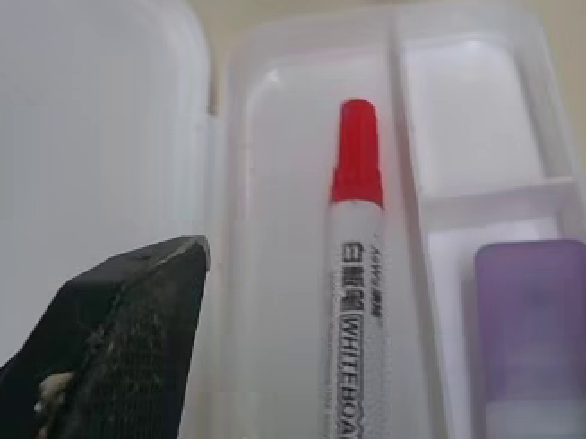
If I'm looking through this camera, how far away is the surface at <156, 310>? Close to 0.086 m.
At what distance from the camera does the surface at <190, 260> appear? It's 0.100 m away.
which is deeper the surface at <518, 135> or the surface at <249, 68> Looks like the surface at <249, 68>.
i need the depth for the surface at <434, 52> Roughly 0.194 m from the viewpoint.
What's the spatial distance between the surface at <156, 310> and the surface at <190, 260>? 0.015 m or so.
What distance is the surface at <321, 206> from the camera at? I'd estimate 0.182 m.
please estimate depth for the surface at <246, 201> Somewhere near 0.187 m.
